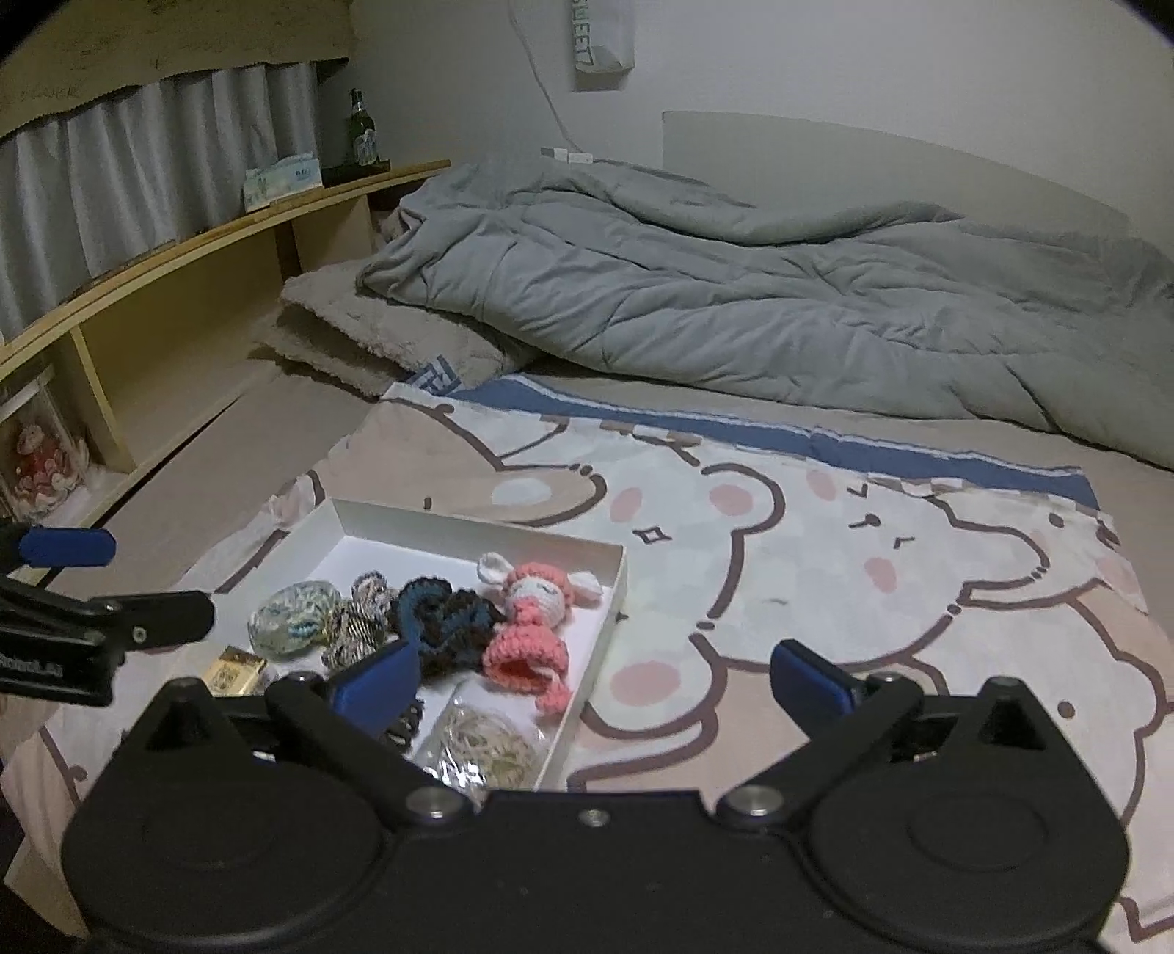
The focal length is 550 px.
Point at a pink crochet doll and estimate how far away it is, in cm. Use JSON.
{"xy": [527, 660], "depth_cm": 36.5}
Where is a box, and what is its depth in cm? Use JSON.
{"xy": [348, 538], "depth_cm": 52.6}
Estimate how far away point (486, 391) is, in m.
0.69
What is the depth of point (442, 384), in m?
0.73
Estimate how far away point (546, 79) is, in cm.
98.3
